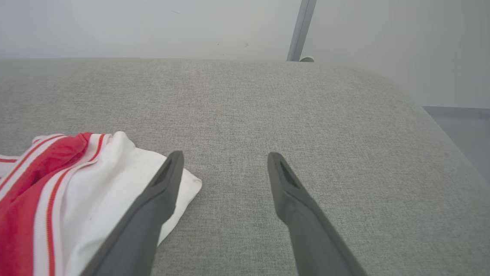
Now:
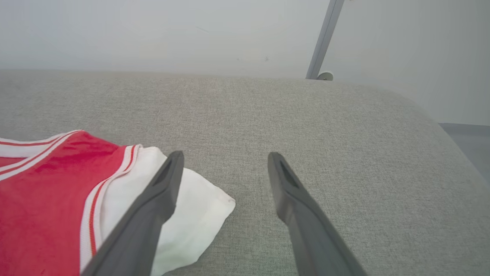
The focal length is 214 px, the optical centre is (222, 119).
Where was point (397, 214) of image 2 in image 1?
[374, 188]
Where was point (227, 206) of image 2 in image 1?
[192, 187]
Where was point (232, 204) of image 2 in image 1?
[199, 184]
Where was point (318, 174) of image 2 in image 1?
[292, 151]
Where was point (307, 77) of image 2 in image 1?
[288, 59]
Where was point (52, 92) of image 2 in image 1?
[11, 79]
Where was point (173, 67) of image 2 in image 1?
[149, 54]
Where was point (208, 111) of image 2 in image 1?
[179, 92]
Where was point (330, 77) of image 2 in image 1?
[310, 60]
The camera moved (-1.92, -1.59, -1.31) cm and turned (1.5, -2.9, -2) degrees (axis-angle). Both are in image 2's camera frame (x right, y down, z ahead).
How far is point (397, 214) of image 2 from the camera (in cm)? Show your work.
Same point in image 1: (374, 188)
Lens distortion: too large to triangulate
Depth ≈ 17.8 cm
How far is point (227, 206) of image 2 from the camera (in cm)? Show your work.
Same point in image 1: (192, 187)
Lens distortion: small
Without the rotation = (192, 187) rotated by (-1.5, 2.9, 2) degrees = (200, 192)
Shift in x = 200 - 227 = -27 px
Pixels from centre = 200 - 222 = -22 px
Depth = (focal length × move right - pixels from centre × move ahead) / shift = (214 × (-1.92) - (-22) × (-1.31)) / (-27) = (-410.88 - 28.82) / (-27) = -439.7 / (-27) = 16.3 cm
